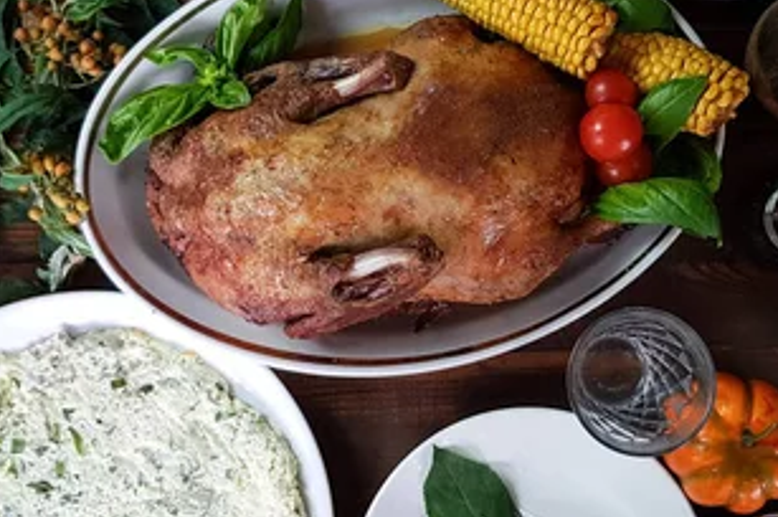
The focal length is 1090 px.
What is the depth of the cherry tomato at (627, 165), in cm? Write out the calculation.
Edge pixels: (596, 176), (652, 154)
Physical size ~ 3.2 cm
Size in the image = sqrt((652 - 596)**2 + (176 - 154)**2) = 60 px
Depth = focal length * physical size / size in the image = 1090 * 3.2 / 60 = 58.1 cm
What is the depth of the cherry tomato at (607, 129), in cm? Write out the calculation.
Edge pixels: (579, 134), (644, 134)
Physical size ~ 3.4 cm
Size in the image = 644 - 579 = 65 px
Depth = focal length * physical size / size in the image = 1090 * 3.4 / 65 = 57.0 cm
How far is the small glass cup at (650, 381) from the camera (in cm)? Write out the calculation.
Edge pixels: (565, 381), (716, 381)
Physical size ~ 8.9 cm
Size in the image = 716 - 565 = 151 px
Depth = focal length * physical size / size in the image = 1090 * 8.9 / 151 = 64.2 cm
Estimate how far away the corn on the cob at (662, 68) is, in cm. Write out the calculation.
Edge pixels: (612, 39), (736, 114)
Physical size ~ 7.7 cm
Size in the image = sqrt((736 - 612)**2 + (114 - 39)**2) = 145 px
Depth = focal length * physical size / size in the image = 1090 * 7.7 / 145 = 57.9 cm
